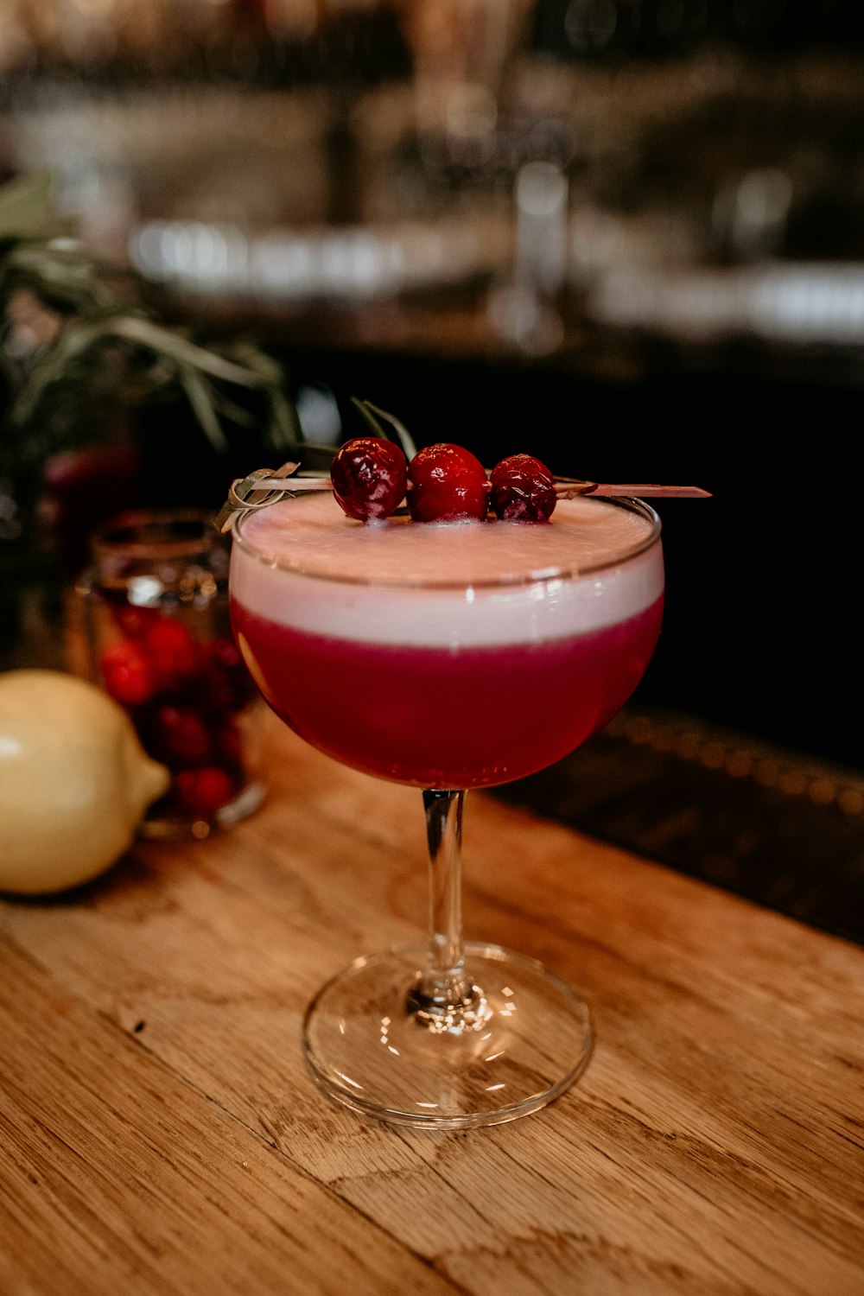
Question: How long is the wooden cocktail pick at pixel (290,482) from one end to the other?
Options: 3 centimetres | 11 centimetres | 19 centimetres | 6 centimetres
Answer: 11 centimetres

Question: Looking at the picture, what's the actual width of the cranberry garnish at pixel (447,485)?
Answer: 2 centimetres.

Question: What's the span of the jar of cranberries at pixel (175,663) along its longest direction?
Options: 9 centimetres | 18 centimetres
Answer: 9 centimetres

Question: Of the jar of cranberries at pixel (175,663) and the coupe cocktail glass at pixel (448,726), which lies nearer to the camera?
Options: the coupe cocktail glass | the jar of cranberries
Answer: the coupe cocktail glass

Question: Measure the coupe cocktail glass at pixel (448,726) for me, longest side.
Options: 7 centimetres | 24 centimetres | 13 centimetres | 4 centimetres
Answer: 13 centimetres

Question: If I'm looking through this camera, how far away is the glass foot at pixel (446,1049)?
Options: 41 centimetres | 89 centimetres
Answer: 41 centimetres

